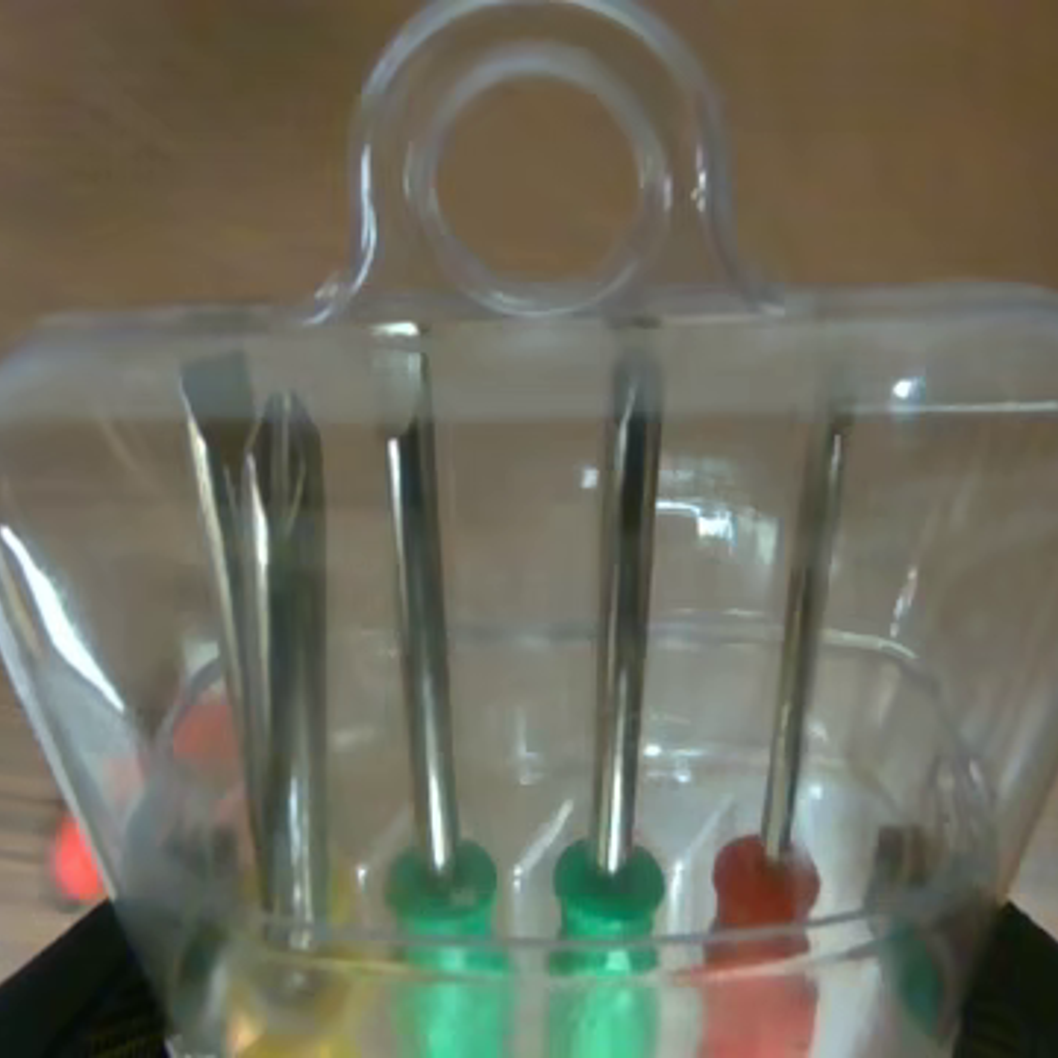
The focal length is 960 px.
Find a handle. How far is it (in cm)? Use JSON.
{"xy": [580, 54], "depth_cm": 23.1}
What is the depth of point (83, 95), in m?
0.23
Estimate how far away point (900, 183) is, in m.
0.24
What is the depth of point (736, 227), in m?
0.24
